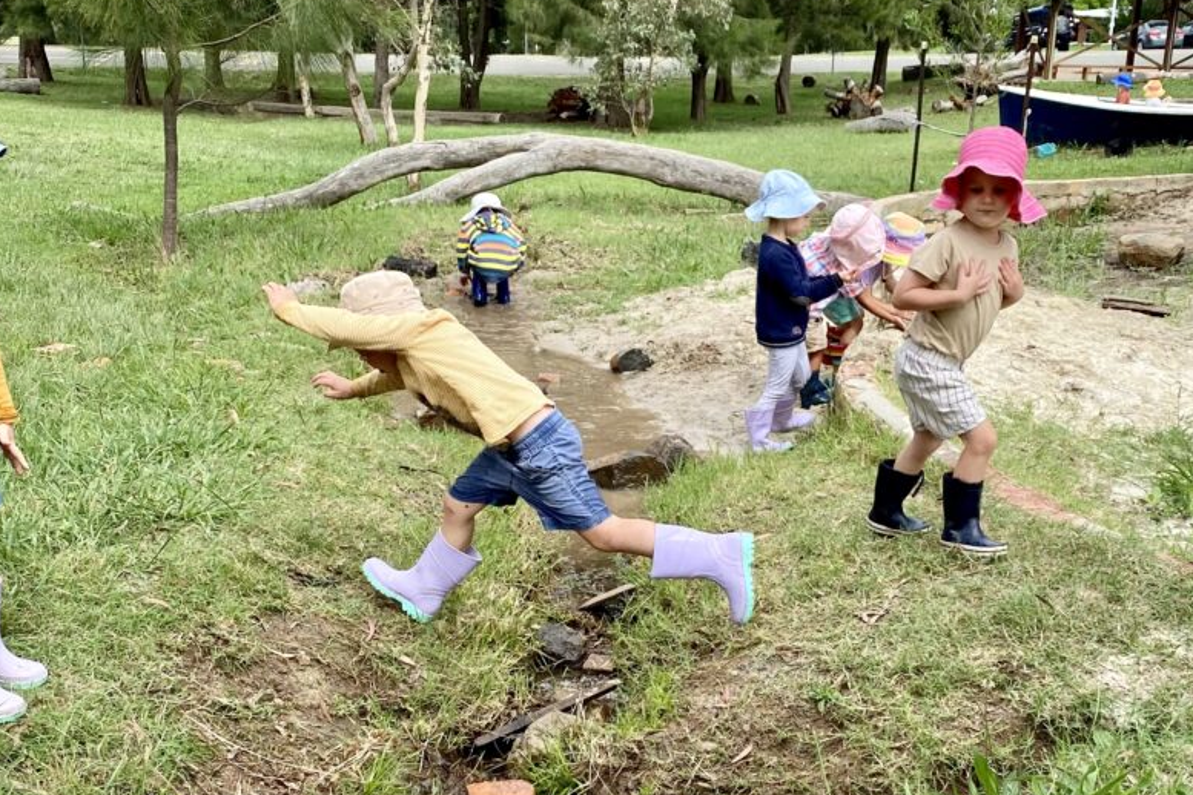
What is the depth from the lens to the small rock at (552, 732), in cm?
396.9
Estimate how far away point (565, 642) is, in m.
4.613
